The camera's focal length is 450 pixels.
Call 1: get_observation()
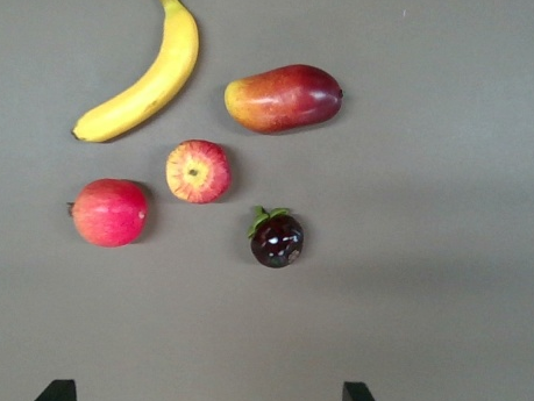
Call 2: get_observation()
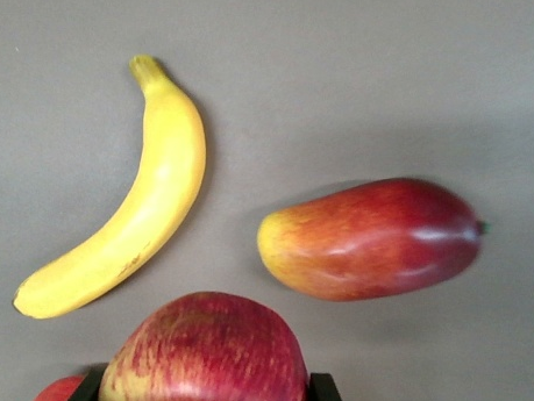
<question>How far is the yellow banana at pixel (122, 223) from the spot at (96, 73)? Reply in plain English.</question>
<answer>About 0.105 m, straight-line.</answer>
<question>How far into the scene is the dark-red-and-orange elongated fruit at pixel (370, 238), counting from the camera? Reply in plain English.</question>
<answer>Depth: 0.234 m.</answer>
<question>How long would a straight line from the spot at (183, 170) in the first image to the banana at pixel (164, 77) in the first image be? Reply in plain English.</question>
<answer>approx 0.102 m</answer>
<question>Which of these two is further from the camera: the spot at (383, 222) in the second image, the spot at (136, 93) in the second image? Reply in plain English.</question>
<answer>The farther one is the spot at (136, 93) in the second image.</answer>
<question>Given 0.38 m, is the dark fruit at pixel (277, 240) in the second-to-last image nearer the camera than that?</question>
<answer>no</answer>
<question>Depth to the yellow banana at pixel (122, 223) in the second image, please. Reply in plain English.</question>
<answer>That's 0.263 m.</answer>
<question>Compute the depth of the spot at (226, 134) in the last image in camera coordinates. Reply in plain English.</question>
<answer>About 0.292 m.</answer>
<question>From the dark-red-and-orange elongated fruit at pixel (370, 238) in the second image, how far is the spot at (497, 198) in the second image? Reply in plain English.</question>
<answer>The distance is about 0.099 m.</answer>
